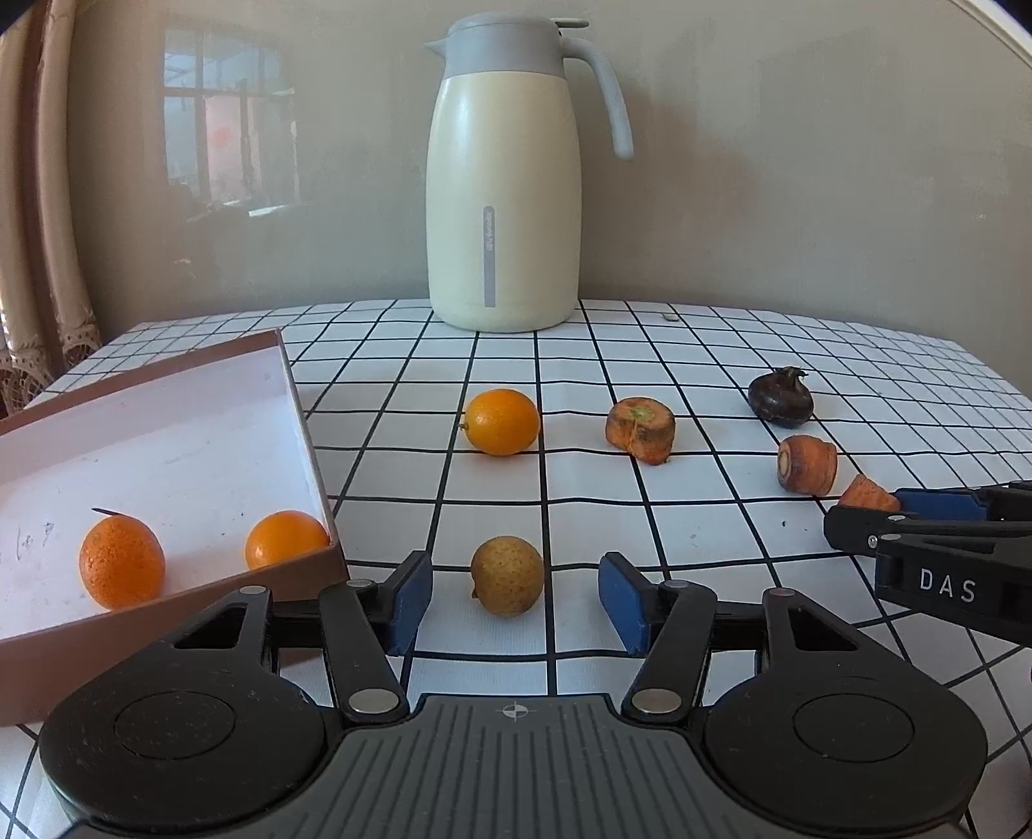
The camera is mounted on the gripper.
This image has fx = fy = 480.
Q: A person stands across from the camera looking straight at it. To that person, is the small brownish-yellow fruit at (507, 569) on the right or left side of the dark purple fruit at (779, 397)?
A: Right.
Q: Measuring x from the photo's centre, increasing to the left, is the brown box at (195, 444)'s horizontal error positive or negative?
A: Positive.
Q: Does moving the dark purple fruit at (779, 397) a short way to the right in the image take it farther from the small brownish-yellow fruit at (507, 569)?
A: Yes.
Q: In a nearest-first ordering of the small brownish-yellow fruit at (507, 569) and the dark purple fruit at (779, 397) by distance from the camera, would placing the dark purple fruit at (779, 397) first be wrong or correct?
A: Wrong.
